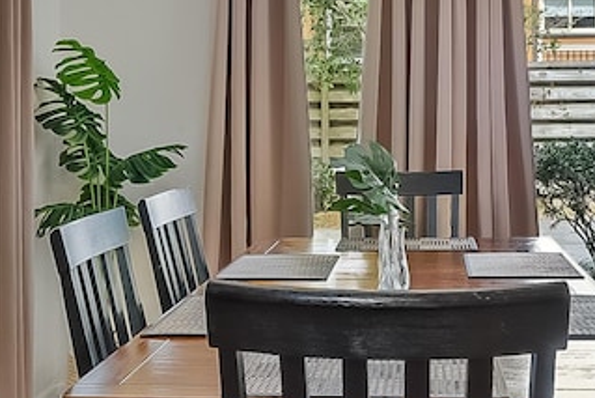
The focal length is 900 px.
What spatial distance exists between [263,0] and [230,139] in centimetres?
61

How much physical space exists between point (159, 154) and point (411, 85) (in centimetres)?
112

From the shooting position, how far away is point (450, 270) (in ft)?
8.27

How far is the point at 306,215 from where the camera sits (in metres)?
3.92

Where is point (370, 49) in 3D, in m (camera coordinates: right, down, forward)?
(0.31, -0.63, 3.78)

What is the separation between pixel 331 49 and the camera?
4029 mm

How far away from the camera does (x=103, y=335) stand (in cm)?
199

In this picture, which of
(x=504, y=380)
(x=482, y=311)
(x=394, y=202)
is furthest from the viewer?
(x=394, y=202)

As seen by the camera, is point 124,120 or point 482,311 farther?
point 124,120

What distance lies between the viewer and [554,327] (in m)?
1.07

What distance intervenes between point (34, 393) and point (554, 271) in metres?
2.34

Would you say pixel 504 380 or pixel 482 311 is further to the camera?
pixel 504 380

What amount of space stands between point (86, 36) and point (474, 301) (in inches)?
131

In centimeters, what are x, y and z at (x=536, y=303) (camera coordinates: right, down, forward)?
(28, 12, 106)

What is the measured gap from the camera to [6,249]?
314 cm

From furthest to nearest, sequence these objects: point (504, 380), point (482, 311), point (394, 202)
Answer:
point (394, 202)
point (504, 380)
point (482, 311)

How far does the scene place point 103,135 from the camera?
3756 mm

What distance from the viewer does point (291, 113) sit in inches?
153

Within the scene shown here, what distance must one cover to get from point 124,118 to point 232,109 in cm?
56

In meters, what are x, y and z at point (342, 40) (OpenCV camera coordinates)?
(0.20, -0.72, 4.02)

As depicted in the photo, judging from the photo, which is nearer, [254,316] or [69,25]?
[254,316]

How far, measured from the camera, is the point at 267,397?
1.46 m

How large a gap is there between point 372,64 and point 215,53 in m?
0.67
